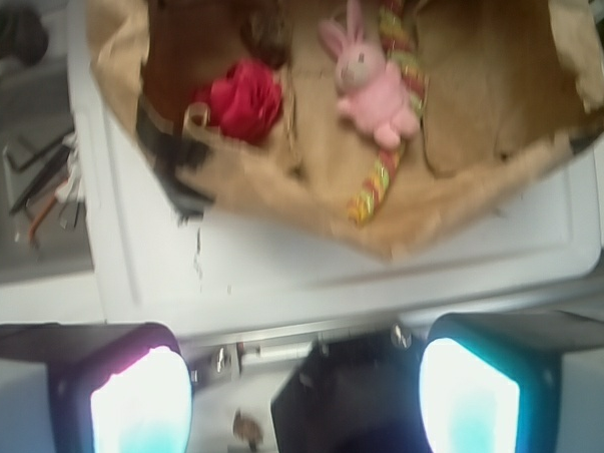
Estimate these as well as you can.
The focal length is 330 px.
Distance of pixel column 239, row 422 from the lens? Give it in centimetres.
27.9
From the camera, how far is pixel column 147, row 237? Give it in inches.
10.0
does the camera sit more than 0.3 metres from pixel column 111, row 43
No.
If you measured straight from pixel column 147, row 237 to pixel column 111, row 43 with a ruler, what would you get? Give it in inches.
6.1
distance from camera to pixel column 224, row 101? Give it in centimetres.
21.1
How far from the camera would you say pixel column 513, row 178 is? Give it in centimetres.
13.5
